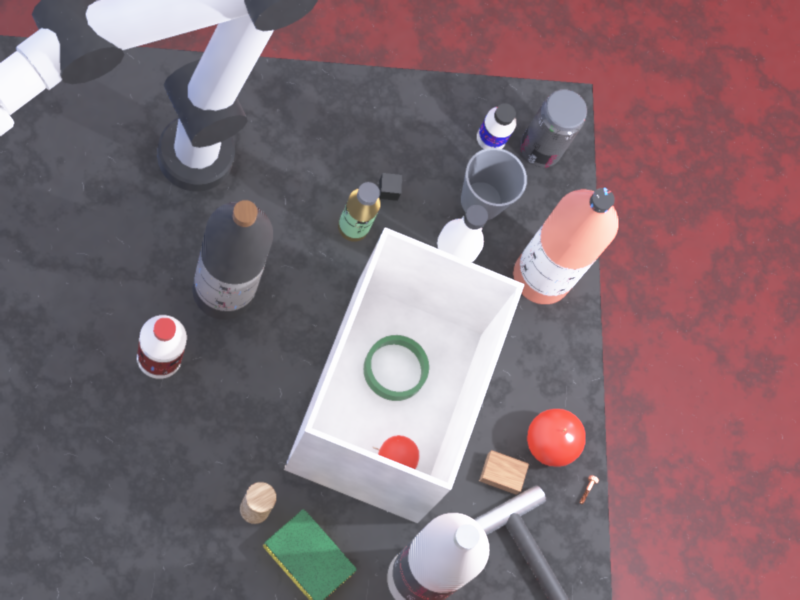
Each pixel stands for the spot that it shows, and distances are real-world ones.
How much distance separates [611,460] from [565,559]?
89.3cm

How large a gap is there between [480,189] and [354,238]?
212 millimetres

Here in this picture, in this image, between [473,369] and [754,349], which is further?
[754,349]

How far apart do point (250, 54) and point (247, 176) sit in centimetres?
37.5

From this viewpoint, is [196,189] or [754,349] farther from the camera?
[754,349]

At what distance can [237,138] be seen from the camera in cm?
258.7

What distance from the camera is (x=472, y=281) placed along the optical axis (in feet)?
7.846

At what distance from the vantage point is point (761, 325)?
3.499 metres

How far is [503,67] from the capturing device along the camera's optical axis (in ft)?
11.728

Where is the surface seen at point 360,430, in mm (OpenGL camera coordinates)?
(-55, -183, -2478)

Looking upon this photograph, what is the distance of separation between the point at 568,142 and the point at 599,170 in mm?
974

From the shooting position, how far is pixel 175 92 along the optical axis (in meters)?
2.364

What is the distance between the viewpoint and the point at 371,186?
2452 mm

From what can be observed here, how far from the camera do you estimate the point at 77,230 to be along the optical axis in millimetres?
2498

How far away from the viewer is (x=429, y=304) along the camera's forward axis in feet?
8.269

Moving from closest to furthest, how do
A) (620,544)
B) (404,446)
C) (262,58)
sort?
1. (404,446)
2. (262,58)
3. (620,544)

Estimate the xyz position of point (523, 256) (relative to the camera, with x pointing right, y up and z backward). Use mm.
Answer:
(178, 63, -2548)

